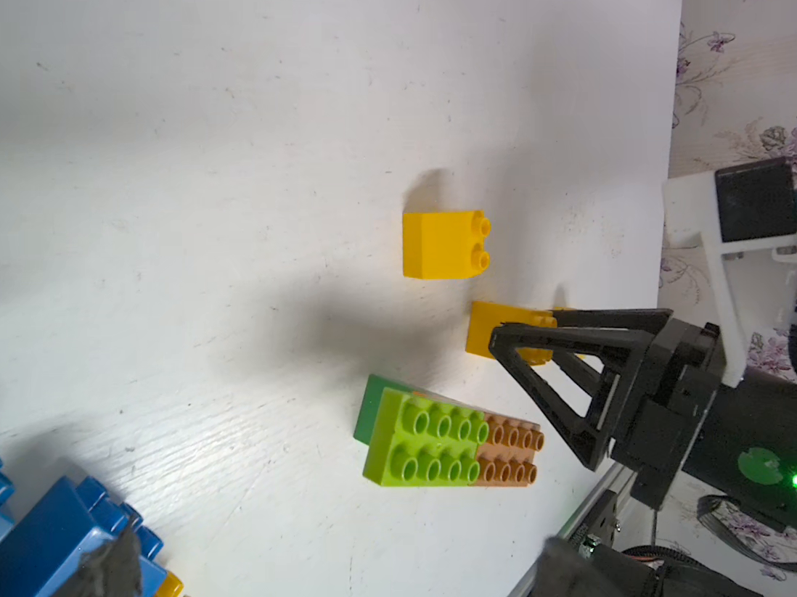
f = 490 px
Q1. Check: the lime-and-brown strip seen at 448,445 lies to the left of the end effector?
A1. no

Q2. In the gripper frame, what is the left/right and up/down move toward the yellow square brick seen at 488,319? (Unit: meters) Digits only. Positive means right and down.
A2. (+0.094, +0.064)

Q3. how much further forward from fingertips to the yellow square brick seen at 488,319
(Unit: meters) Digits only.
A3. 0.199

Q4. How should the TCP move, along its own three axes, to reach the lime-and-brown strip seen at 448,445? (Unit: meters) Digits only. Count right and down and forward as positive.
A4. (+0.046, +0.055, +0.088)

